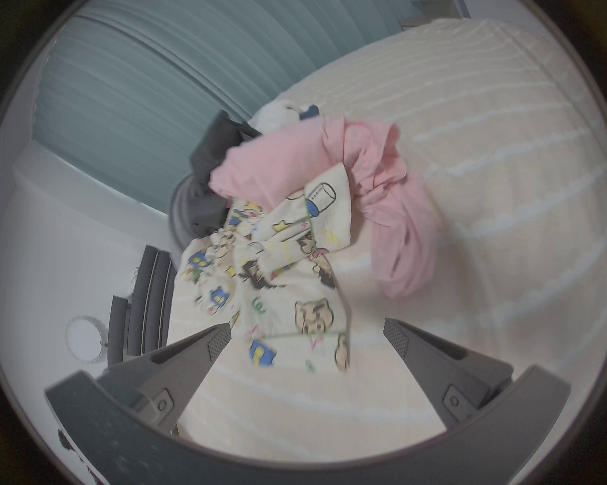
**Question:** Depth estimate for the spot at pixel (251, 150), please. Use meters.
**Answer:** around 0.160 meters

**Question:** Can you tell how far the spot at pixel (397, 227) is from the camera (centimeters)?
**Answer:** around 13.9 centimeters

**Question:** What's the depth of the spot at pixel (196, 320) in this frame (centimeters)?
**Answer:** around 34.2 centimeters

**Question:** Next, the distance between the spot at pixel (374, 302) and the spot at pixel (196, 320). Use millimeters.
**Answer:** around 413 millimeters

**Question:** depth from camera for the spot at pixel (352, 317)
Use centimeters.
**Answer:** around 15.4 centimeters

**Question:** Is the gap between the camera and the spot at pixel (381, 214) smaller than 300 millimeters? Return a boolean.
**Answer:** true

